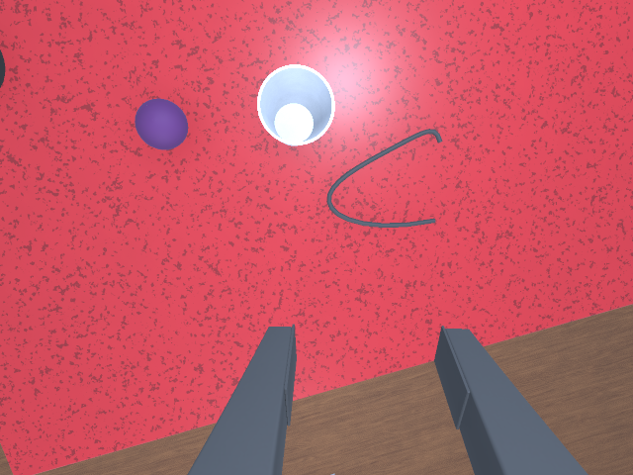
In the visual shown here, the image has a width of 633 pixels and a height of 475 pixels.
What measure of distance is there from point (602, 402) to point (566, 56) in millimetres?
1761

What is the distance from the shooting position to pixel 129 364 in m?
0.47

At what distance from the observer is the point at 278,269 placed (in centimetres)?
47.3

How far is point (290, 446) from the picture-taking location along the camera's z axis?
148.2 cm

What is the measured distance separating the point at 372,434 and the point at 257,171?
143.4cm

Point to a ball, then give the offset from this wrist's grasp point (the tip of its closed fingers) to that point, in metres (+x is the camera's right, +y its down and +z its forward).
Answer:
[161, 124], offset (-0.183, -0.155, 0.281)

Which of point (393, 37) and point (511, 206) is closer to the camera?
point (393, 37)

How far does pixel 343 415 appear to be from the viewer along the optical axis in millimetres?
1487

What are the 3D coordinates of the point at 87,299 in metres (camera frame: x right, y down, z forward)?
(-0.294, 0.079, 0.456)

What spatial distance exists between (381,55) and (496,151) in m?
0.20

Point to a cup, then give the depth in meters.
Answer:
(296, 105), 0.447 meters

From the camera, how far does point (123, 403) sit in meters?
0.48

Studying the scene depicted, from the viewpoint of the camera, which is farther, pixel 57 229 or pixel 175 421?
pixel 175 421

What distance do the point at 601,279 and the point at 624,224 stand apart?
85 millimetres

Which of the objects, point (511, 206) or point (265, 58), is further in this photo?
point (511, 206)

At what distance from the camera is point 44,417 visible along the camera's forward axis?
0.47 m

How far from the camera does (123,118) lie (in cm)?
43.4

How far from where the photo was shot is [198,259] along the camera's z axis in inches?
18.21

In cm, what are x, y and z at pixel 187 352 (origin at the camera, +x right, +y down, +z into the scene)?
(-17.3, 15.4, 47.6)
